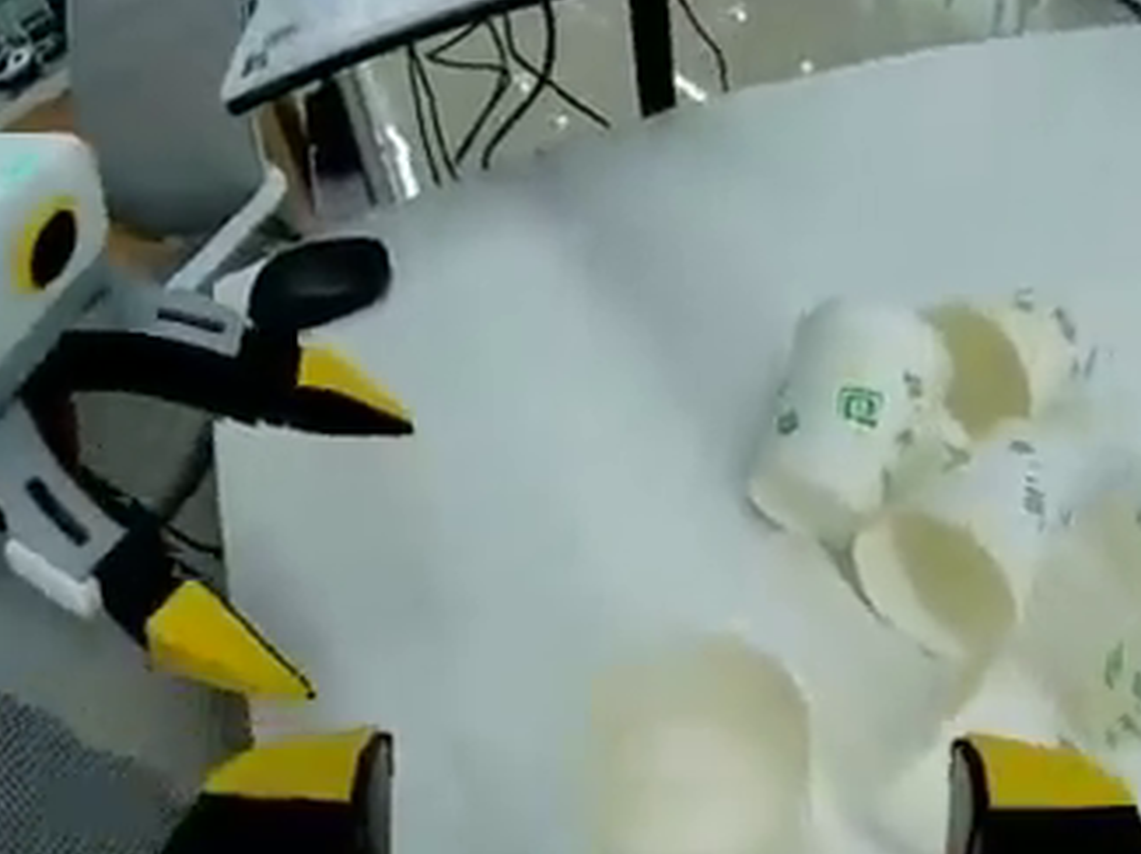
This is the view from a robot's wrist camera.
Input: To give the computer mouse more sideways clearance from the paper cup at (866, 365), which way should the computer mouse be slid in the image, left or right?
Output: left
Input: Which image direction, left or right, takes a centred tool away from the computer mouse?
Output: right
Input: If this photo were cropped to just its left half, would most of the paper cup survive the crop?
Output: no
